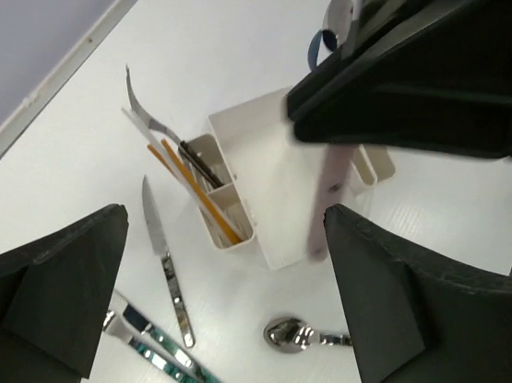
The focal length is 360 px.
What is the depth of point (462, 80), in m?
0.127
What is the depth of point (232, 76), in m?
0.578
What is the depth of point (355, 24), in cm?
14.3
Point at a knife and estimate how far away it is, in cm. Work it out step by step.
Position in the image: (151, 216)
Opposite edges: (142, 184), (189, 347)
Apparent span = √((189 - 142)² + (347 - 184)²) = 170 px
Real span ≈ 22.4 cm
Depth = focal length × real span / apparent span = 360 × 22.4 / 170 = 47.4 cm
